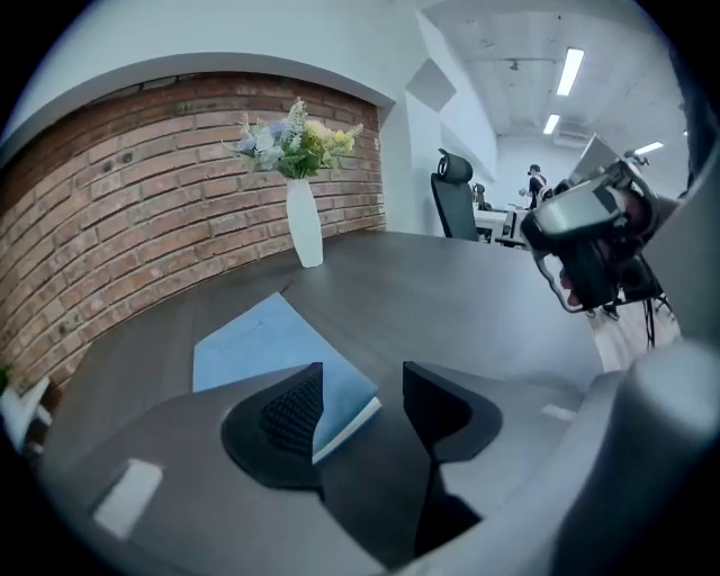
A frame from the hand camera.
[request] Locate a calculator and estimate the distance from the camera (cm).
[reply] The camera can't see the calculator from here.
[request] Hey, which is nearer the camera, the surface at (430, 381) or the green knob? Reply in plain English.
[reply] This image doesn't seem to have a green knob in it.
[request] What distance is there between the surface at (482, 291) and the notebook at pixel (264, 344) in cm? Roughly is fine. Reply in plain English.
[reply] 32 centimeters or so.
